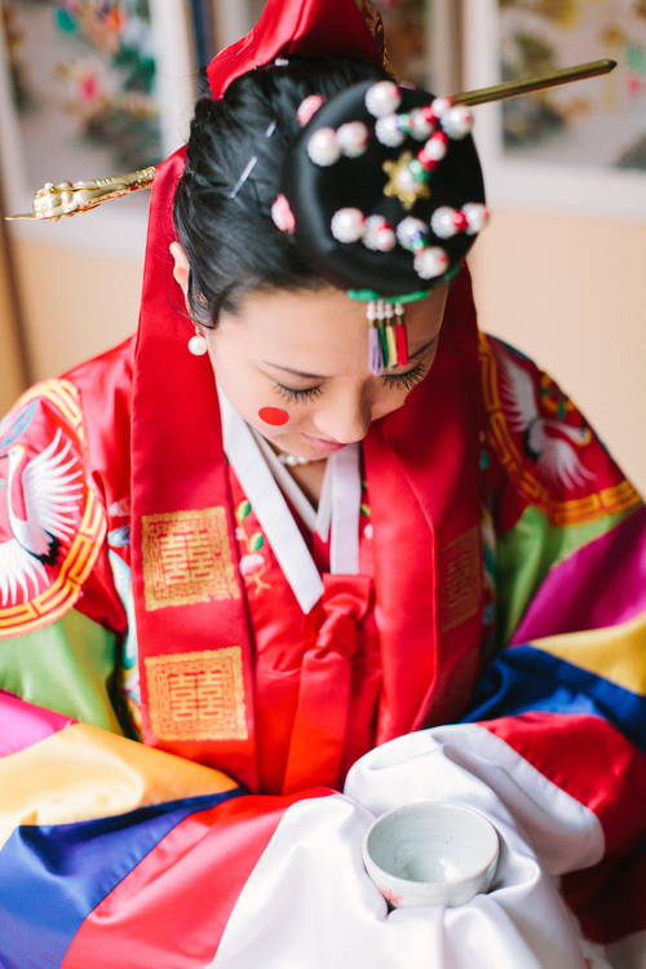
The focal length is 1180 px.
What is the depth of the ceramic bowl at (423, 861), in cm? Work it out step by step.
Edge pixels: (362, 854), (500, 854)
Actual size ≈ 11.6 cm
Size in pixels = 500 - 362 = 138 px
Depth = focal length * actual size / size in pixels = 1180 * 11.6 / 138 = 99.2 cm
